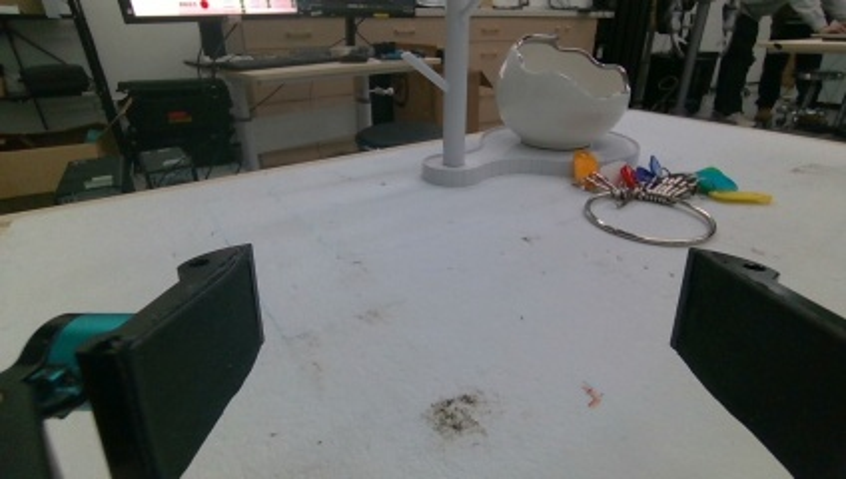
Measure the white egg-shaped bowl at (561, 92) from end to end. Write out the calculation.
Actual size ~ 12.1 cm
Opposite edges: (501, 72), (613, 124)
Size in pixels = sqrt((613 - 501)**2 + (124 - 72)**2) = 123 px
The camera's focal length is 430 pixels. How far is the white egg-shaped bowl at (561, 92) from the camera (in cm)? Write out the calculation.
Depth = focal length * actual size / size in pixels = 430 * 12.1 / 123 = 42.3 cm
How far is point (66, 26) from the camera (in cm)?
232.4
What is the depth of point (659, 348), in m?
0.188
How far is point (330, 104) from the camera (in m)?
2.011
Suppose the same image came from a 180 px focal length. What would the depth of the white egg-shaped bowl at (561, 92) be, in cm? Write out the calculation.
Depth = focal length * actual size / size in pixels = 180 * 12.1 / 123 = 17.7 cm
